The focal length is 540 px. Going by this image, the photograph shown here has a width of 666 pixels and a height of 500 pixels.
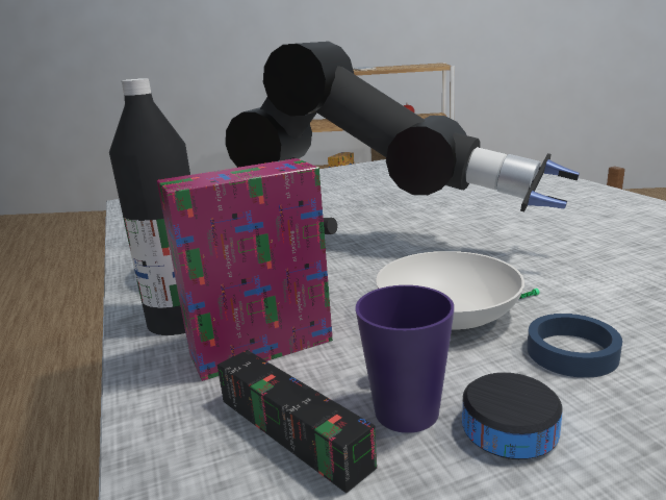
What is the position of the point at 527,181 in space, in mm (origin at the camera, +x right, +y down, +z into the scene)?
(277, -97, 770)

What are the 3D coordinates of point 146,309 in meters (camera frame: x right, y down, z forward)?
(-0.240, 0.077, 0.702)

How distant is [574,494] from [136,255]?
20.87 inches

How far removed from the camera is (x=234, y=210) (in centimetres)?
55.6

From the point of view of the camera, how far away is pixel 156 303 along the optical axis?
27.03 inches

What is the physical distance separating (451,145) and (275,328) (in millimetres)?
380

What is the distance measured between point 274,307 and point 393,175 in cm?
33.1

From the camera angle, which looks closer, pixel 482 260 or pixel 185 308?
pixel 185 308

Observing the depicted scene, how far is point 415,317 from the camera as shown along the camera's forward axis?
1.729 feet

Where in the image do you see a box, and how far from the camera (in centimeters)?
(249, 260), 58.0 centimeters

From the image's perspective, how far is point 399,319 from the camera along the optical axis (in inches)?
20.90

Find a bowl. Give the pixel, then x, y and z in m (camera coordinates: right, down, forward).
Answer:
[460, 282], at (0.178, 0.046, 0.754)

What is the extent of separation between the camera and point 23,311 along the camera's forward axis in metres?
2.410

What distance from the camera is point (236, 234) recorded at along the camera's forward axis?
1.853 feet

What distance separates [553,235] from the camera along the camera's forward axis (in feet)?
3.070

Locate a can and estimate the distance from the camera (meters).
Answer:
[511,416], 0.455 meters

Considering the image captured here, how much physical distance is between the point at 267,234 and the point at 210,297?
0.089 meters

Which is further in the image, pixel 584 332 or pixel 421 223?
pixel 421 223

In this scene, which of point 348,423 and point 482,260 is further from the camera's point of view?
point 482,260

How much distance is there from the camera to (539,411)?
458mm
